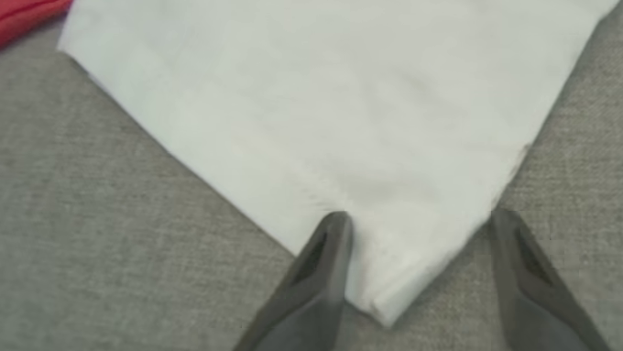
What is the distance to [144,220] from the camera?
4.57 inches

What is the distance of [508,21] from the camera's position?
0.113 metres

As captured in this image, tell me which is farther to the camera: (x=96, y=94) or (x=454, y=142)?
(x=96, y=94)

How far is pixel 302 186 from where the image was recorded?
0.110 m

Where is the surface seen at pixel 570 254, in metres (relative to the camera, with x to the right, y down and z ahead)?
(0.052, 0.016, 0.082)

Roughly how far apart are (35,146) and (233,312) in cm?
8.0

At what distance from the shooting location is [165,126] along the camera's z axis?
0.423ft

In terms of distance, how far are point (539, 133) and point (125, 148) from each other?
10.6 cm

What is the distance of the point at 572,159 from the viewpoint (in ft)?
0.302

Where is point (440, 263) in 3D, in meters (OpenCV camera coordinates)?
(0.026, 0.018, 0.090)

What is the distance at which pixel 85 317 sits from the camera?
0.109 meters

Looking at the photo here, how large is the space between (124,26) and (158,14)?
0.010 m

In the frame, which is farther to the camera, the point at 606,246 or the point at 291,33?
the point at 291,33

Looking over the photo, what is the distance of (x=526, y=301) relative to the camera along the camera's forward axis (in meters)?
0.071

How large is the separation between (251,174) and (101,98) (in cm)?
5.6

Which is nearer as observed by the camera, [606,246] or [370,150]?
[606,246]

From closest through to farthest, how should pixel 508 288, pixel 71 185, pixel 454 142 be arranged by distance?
pixel 508 288 < pixel 454 142 < pixel 71 185

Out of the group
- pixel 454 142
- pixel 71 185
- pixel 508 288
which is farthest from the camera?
pixel 71 185

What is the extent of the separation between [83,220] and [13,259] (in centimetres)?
1.9

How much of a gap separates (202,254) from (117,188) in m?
0.032

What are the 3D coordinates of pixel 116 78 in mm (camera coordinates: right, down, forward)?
(-53, -27, 140)

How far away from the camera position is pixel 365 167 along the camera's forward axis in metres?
0.107

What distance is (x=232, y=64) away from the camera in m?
0.133
